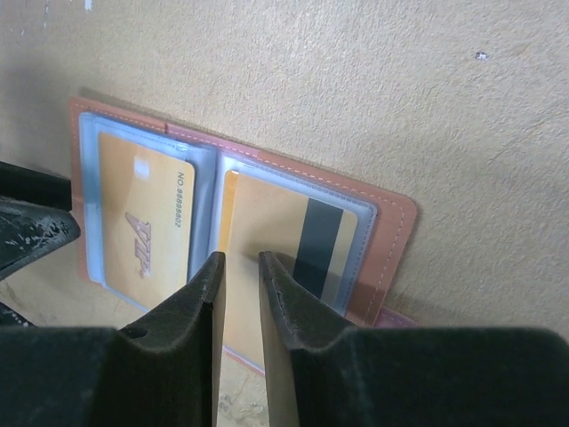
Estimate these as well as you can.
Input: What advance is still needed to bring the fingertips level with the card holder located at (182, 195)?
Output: 2.6 cm.
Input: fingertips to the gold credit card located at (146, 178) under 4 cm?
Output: Nope.
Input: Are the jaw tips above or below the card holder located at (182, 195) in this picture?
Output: Below.
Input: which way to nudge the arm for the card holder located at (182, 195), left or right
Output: Left.
